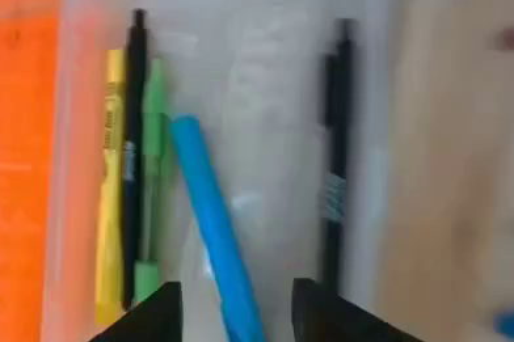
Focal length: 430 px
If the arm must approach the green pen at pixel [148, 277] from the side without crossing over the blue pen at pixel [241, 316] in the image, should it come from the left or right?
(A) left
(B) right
A
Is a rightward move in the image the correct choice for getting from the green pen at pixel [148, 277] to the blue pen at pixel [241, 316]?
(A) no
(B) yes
B
